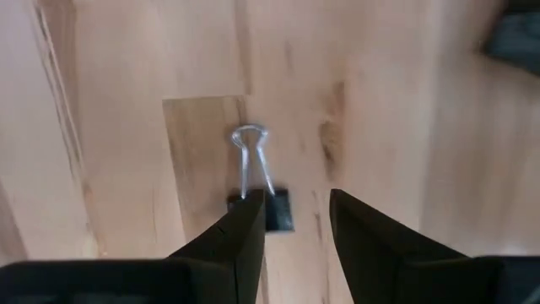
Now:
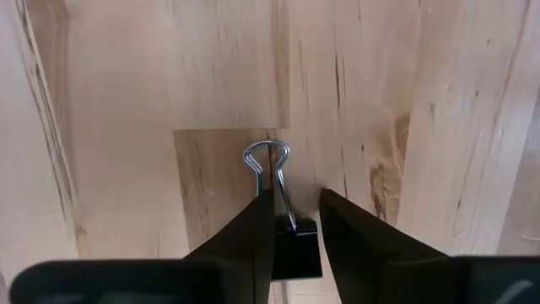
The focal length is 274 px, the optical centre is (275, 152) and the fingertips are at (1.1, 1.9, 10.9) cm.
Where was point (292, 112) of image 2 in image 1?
[255, 83]
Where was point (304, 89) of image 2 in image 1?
[263, 65]
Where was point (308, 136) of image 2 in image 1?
[269, 100]
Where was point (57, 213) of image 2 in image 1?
[67, 173]
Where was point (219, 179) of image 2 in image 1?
[200, 138]
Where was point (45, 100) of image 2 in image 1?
[57, 79]
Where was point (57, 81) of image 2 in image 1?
[67, 63]
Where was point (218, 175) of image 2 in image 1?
[199, 135]
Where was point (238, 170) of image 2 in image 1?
[215, 130]
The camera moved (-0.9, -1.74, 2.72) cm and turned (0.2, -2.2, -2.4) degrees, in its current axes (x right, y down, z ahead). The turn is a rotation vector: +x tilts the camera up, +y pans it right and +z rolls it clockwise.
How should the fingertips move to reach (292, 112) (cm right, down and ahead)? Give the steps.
In image 1: (255, 83)
Lens distortion: small
Corrected for the turn = (255, 83) rotated by (-0.2, 2.2, 2.4) degrees = (268, 84)
Parallax in y = 84 − 112 = -28 px
Pixels from centre = 84 − 152 = -68 px
Depth = (focal length × move down − pixels from centre × move ahead) / parallax = (274 × (-1.74) − (-68) × 2.72) / (-28) = (-476.76 − (-184.96)) / (-28) = -291.8 / (-28) = 10.4 cm
Right of the camera = (x − centre x) × depth / focal length = (292 − 275) × 10.4 / 274 = 0.6 cm
Down from the camera = (y − centre y) × depth / focal length = (112 − 152) × 10.4 / 274 = -1.5 cm
From the fingertips = (right, down, depth) − fingertips = (0.6, -1.5, 10.4) − (1.1, 1.9, 10.9) = (-0.5, -3.4, -0.5) cm
Would the fingertips close on that exact spot? no
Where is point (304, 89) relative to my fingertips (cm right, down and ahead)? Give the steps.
In image 1: (263, 65)
Lens distortion: small
Corrected for the turn = (263, 65) rotated by (-0.2, 2.2, 2.4) degrees = (277, 66)
Parallax in x = 277 − 304 = -27 px
Pixels from centre = 277 − 275 = 2 px
Depth = (focal length × move right − pixels from centre × move ahead) / parallax = (274 × (-0.9) − 2 × 2.72) / (-27) = (-246.6 − 5.44) / (-27) = -252.04 / (-27) = 9.3 cm
Right of the camera = (x − centre x) × depth / focal length = (304 − 275) × 9.3 / 274 = 1.0 cm
Down from the camera = (y − centre y) × depth / focal length = (89 − 152) × 9.3 / 274 = -2.1 cm
From the fingertips = (right, down, depth) − fingertips = (1.0, -2.1, 9.3) − (1.1, 1.9, 10.9) = (-0.1, -4.0, -1.6) cm
Would the fingertips close on that exact spot? no
